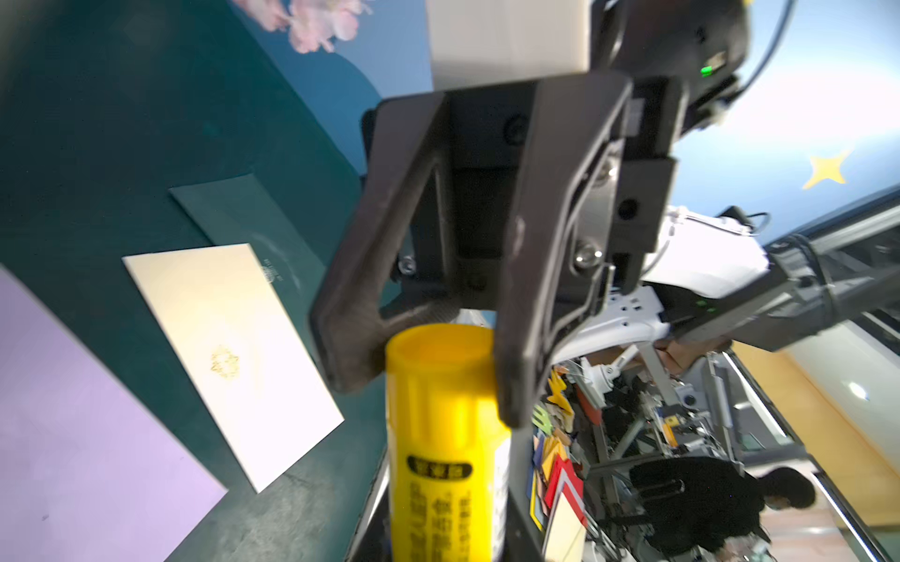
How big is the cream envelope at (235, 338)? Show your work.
Actual size ≈ 21.7 cm
Edges: (184, 250), (302, 455)
Size in the image = sqrt((302 - 184)^2 + (455 - 250)^2) = 237 px
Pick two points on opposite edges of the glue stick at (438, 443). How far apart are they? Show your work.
Actual size ≈ 2.4 cm
Edges: (388, 444), (509, 442)
Size in the image = sqrt((509 - 388)^2 + (444 - 442)^2) = 121 px
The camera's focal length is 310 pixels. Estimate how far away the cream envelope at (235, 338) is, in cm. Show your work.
Depth = focal length * actual size / size in the image = 310 * 21.7 / 237 = 28.4 cm
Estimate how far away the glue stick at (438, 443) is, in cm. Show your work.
Depth = focal length * actual size / size in the image = 310 * 2.4 / 121 = 6.1 cm
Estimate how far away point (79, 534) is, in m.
0.189
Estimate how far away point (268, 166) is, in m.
0.420
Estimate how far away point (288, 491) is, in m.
0.288
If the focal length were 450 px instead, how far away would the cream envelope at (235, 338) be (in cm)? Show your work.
Depth = focal length * actual size / size in the image = 450 * 21.7 / 237 = 41.2 cm
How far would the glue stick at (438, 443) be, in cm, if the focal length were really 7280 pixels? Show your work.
Depth = focal length * actual size / size in the image = 7280 * 2.4 / 121 = 144.4 cm
